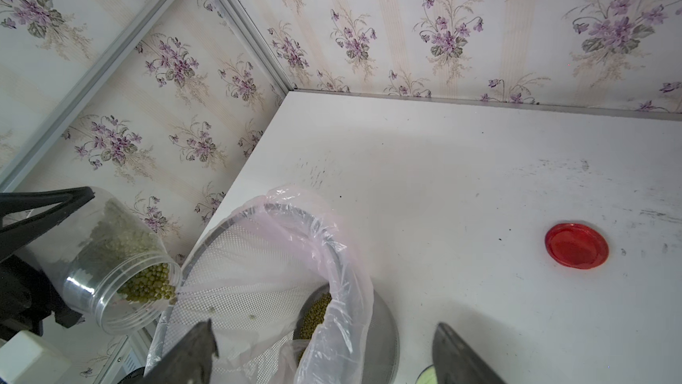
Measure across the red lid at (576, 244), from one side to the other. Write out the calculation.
Actual span: about 6.2 cm
Opposite edges: (572, 268), (581, 223)
Apparent span = sqrt((581 - 572)^2 + (268 - 223)^2) = 46 px
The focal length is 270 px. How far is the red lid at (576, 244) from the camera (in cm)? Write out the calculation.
Depth = focal length * actual span / apparent span = 270 * 6.2 / 46 = 36.4 cm
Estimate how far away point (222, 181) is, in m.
0.839
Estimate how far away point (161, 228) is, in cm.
73.2
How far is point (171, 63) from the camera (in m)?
0.657
